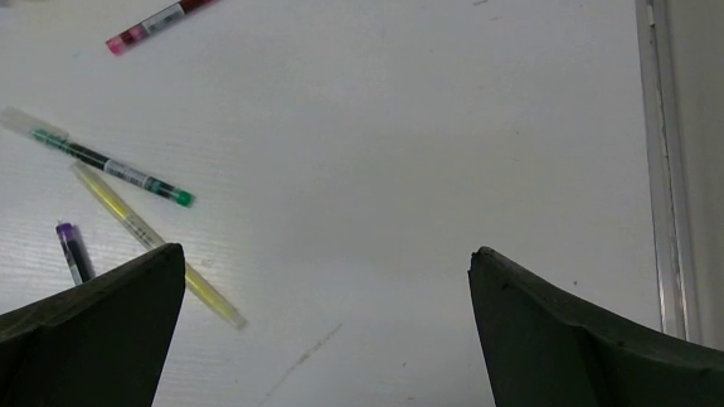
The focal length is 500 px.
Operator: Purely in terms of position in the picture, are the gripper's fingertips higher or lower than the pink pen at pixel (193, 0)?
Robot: Lower.
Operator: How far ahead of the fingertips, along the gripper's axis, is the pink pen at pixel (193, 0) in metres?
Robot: 0.256 meters.
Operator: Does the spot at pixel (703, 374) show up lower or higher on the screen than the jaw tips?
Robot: Lower.
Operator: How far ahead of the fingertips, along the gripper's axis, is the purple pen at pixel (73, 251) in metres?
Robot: 0.089 meters.
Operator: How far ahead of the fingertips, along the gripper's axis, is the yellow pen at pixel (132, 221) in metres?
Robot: 0.110 meters.
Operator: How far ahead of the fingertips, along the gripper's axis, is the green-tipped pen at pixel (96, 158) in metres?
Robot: 0.145 meters.
